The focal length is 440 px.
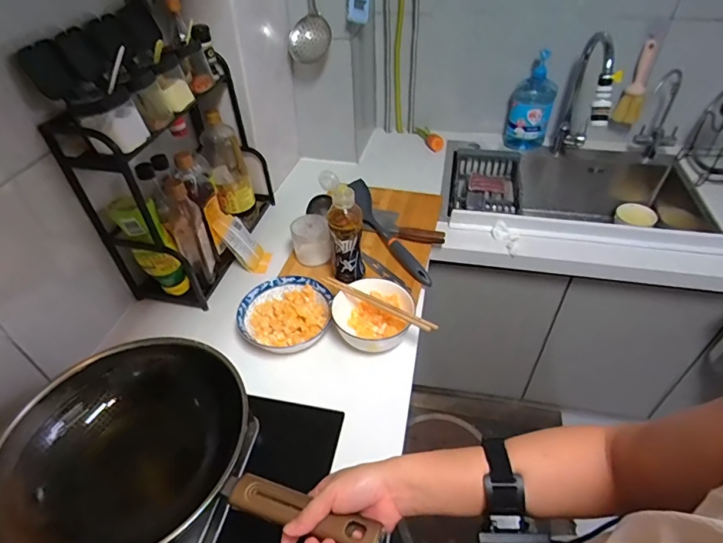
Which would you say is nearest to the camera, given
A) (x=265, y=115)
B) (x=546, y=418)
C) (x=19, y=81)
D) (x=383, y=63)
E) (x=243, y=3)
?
(x=19, y=81)

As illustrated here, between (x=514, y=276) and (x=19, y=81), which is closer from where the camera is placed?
(x=19, y=81)

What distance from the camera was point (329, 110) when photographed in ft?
3.94

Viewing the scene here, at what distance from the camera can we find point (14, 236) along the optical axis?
0.78 m

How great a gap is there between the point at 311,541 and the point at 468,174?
1159 millimetres

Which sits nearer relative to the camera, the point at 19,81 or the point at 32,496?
the point at 32,496

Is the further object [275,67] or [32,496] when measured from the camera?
[275,67]

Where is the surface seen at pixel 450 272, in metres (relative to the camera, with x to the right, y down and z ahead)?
(0.228, 0.004, 1.109)

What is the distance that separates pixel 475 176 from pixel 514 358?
57.5cm

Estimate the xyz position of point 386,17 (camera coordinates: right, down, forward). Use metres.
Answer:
(0.069, -0.710, 1.220)

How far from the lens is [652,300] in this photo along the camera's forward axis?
3.413ft

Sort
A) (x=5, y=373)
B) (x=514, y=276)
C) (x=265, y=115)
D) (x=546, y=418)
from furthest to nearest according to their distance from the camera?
(x=546, y=418), (x=265, y=115), (x=514, y=276), (x=5, y=373)

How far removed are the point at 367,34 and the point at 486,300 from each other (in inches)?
32.32

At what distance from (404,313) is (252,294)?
30.5cm

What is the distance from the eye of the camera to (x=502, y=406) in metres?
1.50

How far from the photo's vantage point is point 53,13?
70.2cm

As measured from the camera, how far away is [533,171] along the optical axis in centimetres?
132.4

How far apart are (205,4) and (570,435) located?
0.94 m

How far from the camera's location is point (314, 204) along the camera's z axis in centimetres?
102.5

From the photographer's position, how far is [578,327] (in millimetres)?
1197

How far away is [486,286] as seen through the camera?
3.705ft

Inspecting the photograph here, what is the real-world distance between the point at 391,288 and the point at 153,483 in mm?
486

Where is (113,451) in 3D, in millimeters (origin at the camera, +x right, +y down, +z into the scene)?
(-323, 234, 568)
